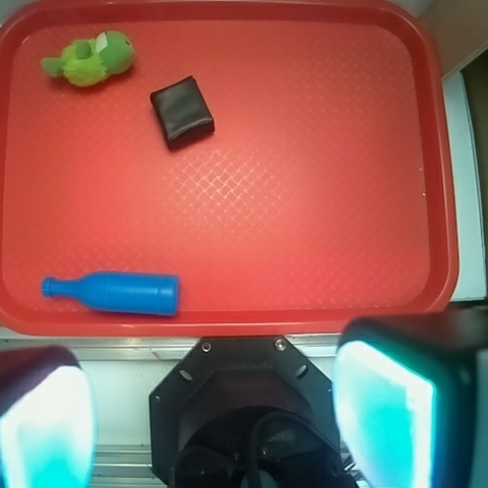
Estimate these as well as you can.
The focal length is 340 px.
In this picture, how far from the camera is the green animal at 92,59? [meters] 0.289 meters.
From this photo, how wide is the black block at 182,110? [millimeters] 44 millimeters.
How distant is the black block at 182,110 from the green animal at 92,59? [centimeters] 9.4 centimeters.
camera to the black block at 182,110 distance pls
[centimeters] 29.0 centimeters.
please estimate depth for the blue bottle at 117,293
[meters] 0.274 meters.
